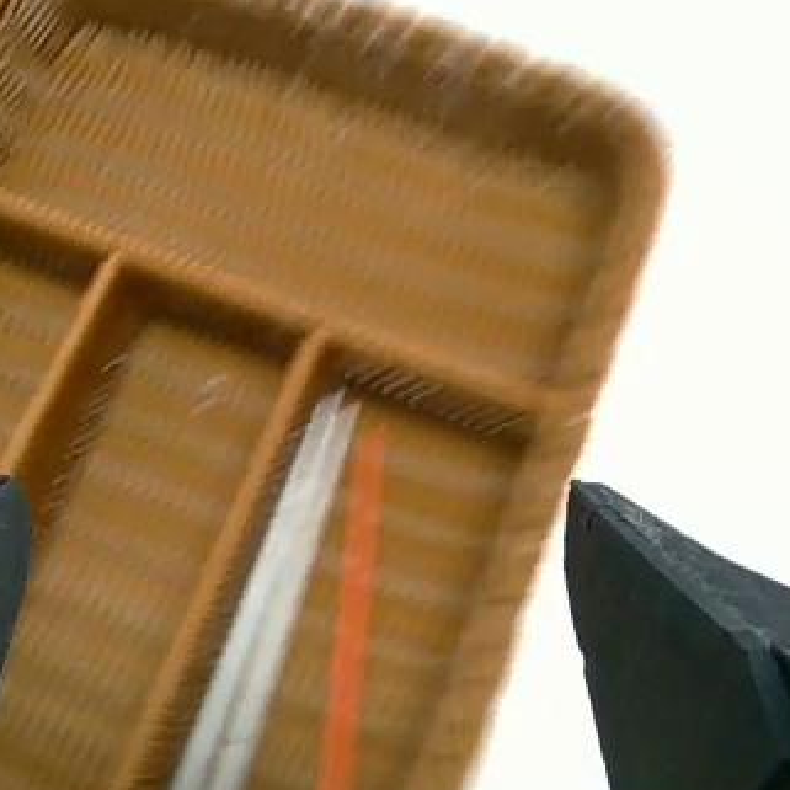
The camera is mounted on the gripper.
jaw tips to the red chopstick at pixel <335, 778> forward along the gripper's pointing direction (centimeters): 3.7
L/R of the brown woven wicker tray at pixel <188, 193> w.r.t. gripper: left
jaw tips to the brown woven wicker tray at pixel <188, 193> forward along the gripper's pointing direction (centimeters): 25.7
